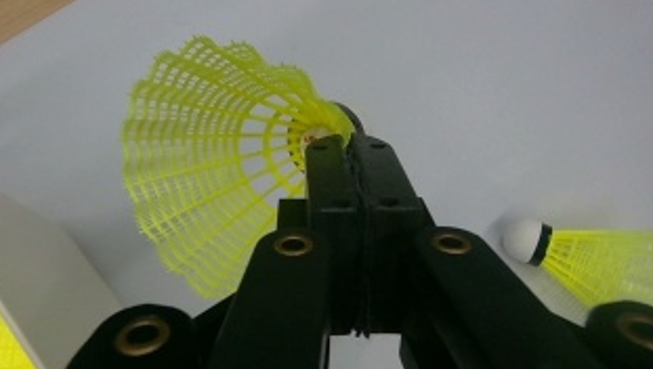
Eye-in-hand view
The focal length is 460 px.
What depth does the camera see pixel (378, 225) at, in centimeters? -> About 8.7 centimeters from the camera.
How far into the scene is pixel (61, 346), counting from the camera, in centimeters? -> About 13.2 centimeters from the camera.
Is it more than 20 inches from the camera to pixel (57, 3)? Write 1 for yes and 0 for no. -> 0
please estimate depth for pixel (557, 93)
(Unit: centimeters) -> It's 33.1 centimeters away.
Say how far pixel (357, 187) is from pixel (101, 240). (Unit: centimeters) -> About 22.0 centimeters apart.
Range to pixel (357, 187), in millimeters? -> Close to 98 millimeters.
